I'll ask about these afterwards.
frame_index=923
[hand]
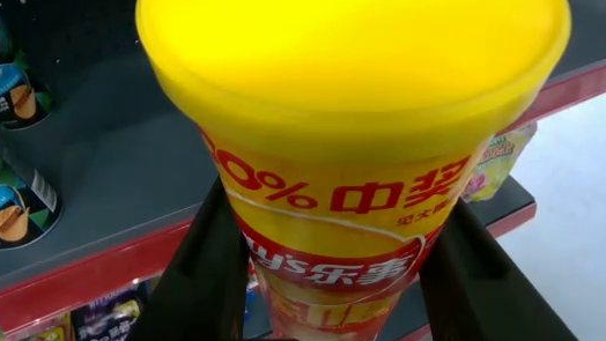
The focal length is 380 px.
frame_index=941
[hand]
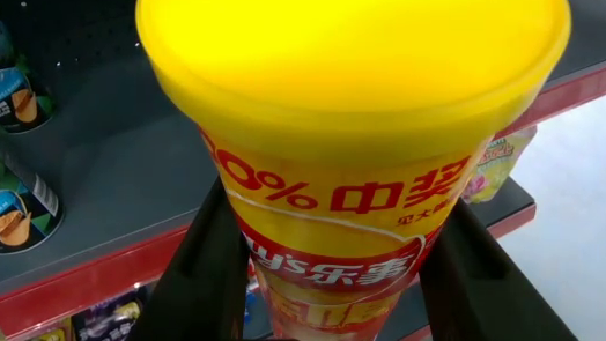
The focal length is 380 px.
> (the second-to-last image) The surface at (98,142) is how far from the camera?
The depth is 39.2 centimetres.
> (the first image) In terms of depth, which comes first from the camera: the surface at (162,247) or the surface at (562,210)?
The surface at (162,247) is closer.
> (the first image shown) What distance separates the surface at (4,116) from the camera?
That's 39.2 centimetres.
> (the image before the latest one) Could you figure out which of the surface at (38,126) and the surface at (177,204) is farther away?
My answer is the surface at (38,126).
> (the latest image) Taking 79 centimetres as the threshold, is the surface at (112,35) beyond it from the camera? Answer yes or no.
no
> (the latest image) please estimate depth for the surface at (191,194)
Maybe 34.5 centimetres.
